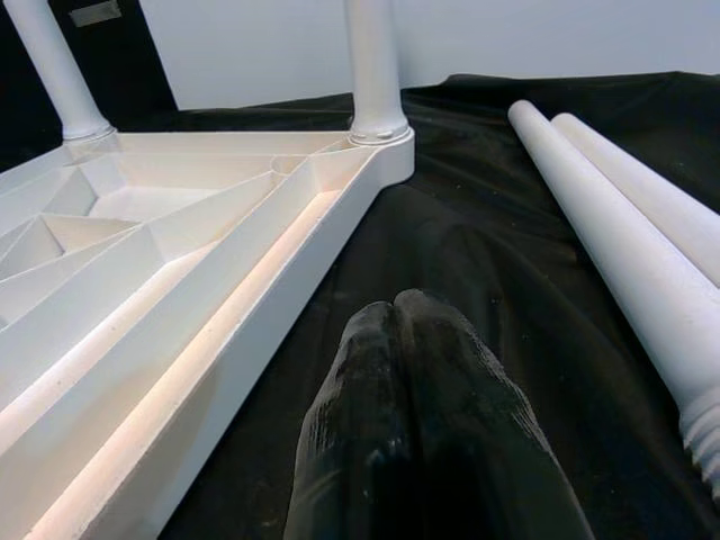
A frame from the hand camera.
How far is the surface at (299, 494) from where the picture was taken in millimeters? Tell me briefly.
In camera coordinates, the surface at (299, 494) has a depth of 58 mm.
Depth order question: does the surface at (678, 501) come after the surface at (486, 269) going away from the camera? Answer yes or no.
no
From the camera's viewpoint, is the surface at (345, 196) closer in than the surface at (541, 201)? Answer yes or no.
yes
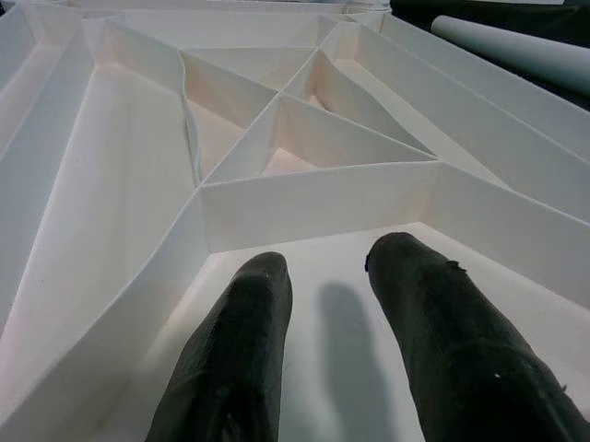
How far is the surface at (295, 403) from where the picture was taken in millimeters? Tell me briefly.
In camera coordinates, the surface at (295, 403) has a depth of 107 mm.
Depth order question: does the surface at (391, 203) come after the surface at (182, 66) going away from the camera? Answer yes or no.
no
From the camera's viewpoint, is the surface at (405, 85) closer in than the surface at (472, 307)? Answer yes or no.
no
